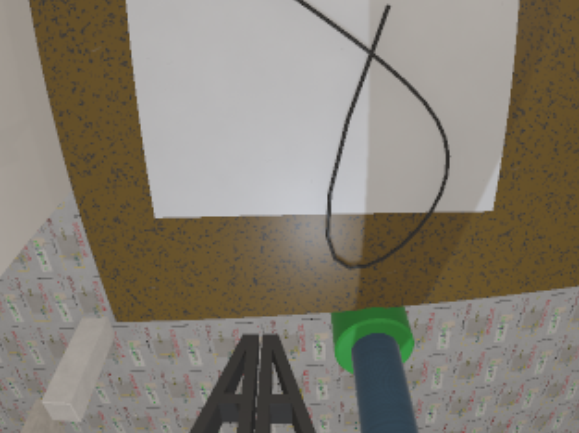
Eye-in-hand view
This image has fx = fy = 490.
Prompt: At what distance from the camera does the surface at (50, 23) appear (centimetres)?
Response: About 37.1 centimetres.

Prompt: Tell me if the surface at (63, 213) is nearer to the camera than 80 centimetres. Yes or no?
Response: No.

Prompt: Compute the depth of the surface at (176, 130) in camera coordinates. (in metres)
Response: About 0.419 metres.

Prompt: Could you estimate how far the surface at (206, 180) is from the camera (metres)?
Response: About 0.442 metres.

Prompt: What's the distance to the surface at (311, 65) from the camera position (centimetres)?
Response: About 39.2 centimetres.

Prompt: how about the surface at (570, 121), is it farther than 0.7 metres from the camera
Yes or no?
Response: No.

